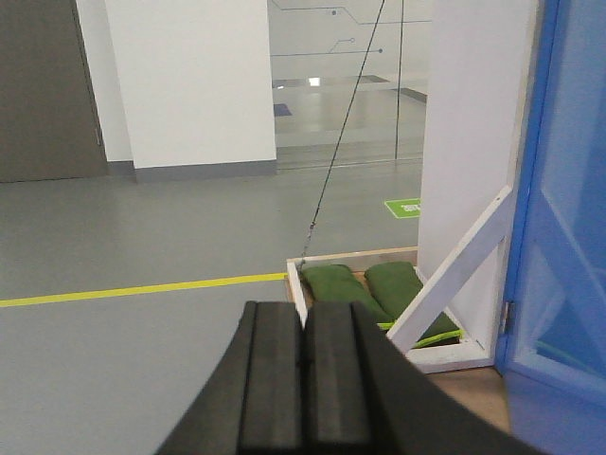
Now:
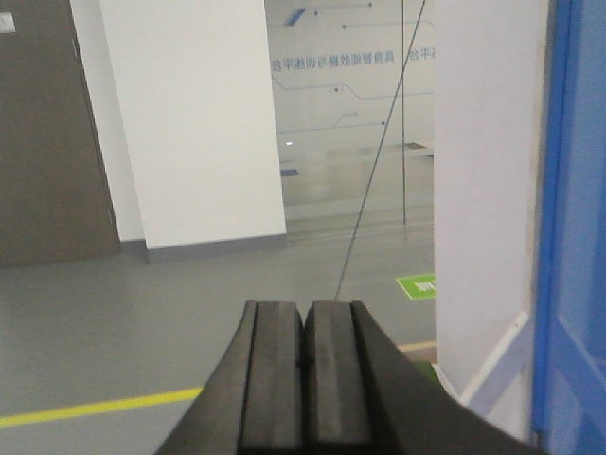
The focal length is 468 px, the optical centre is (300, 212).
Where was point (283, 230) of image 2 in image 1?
[273, 157]
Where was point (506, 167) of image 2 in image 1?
[500, 37]
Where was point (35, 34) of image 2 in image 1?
out of view
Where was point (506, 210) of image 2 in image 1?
[497, 84]
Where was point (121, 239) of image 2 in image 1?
[108, 159]
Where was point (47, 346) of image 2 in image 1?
[34, 249]
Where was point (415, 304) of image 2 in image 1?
[400, 221]
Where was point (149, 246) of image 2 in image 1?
[136, 167]
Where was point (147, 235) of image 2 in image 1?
[135, 156]
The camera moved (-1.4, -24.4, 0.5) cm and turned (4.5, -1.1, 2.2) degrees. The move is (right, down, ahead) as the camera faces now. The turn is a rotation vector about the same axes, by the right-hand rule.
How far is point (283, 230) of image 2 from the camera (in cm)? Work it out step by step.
Match in image 1: (273, 157)
Lens distortion: small
Corrected for the turn = (273, 157) rotated by (-4.5, 1.1, -2.2) degrees = (281, 195)
Disparity in y = 195 - 230 = -35 px
Pixels from centre = 195 - 212 = -17 px
Depth = (focal length * move down - pixels from centre * move ahead) / disparity = (468 * (-24.4) - (-17) * 0.5) / (-35) = (-11419.2 - (-8.5)) / (-35) = -11410.7 / (-35) = 326.0 cm
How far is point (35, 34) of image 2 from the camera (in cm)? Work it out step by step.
Match in image 1: out of view, so can't triangulate
Depth by eye ~ 294.9 cm
